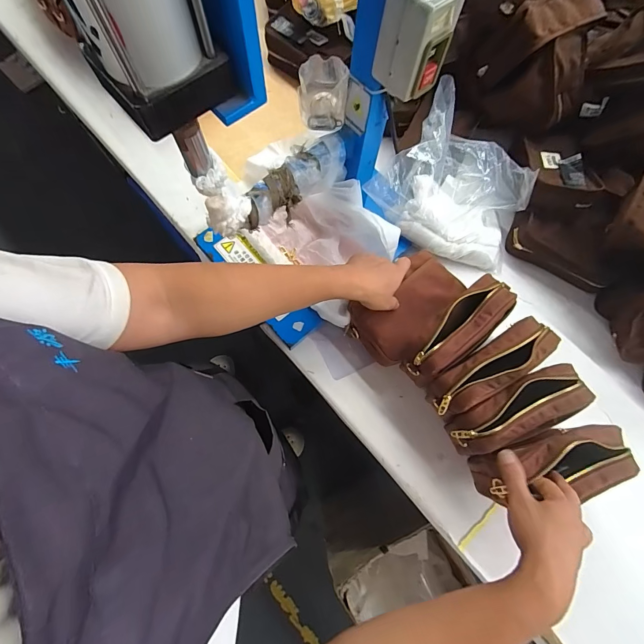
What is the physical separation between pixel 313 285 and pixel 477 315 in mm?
258

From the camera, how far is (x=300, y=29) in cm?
71.5

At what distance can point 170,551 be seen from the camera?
0.215 meters

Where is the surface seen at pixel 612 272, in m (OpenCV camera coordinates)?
(0.493, -0.083, 0.588)

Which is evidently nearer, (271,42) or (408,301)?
(408,301)

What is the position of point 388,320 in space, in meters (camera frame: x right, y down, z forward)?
(0.104, -0.002, 0.545)

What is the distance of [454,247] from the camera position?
606 millimetres

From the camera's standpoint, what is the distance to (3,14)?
75.2 centimetres

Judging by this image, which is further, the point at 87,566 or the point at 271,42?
the point at 271,42

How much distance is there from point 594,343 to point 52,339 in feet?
2.515

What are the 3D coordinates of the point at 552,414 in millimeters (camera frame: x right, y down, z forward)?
(305, 123, 460)

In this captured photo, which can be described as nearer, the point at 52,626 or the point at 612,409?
the point at 52,626

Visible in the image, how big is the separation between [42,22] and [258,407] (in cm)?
100.5

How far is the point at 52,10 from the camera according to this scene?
2.256ft

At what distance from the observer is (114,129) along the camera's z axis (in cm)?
71.7

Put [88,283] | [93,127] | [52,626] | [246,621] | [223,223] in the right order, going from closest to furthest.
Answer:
[52,626], [88,283], [223,223], [93,127], [246,621]

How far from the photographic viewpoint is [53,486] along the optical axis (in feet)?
0.527

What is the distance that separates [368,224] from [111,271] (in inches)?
14.43

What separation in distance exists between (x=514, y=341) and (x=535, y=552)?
0.833 ft

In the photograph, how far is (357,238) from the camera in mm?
573

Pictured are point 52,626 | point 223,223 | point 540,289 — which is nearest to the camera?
point 52,626

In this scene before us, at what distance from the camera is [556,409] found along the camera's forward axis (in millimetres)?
462
